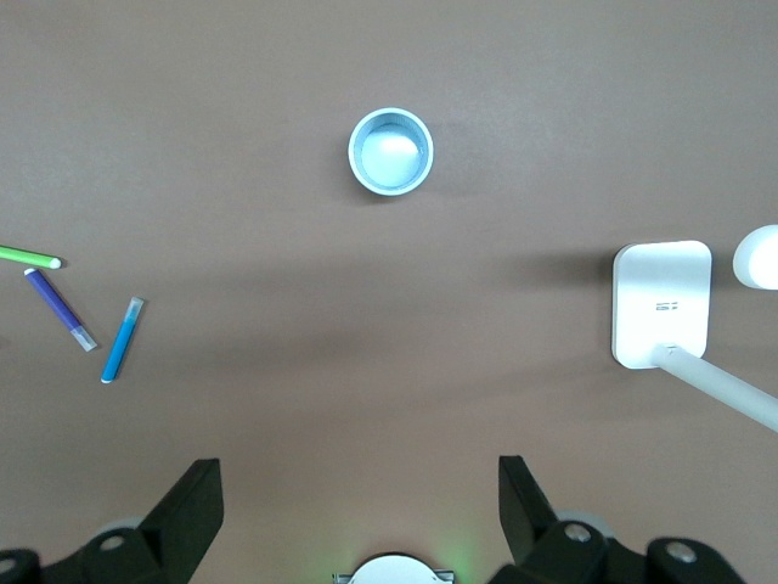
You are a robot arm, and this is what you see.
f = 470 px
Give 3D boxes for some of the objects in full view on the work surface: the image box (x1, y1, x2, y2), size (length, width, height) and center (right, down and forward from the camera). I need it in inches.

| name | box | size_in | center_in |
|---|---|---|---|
| light blue bowl | [349, 107, 434, 196] | [3.6, 3.5, 2.9] | [0.1, -6.4, 21.9] |

